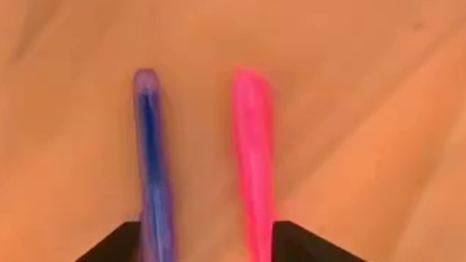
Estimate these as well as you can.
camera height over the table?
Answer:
It's 17.9 cm up.
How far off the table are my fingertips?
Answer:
I'd estimate 7.8 cm.
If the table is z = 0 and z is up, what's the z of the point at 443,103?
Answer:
Its height is 0.0 cm.
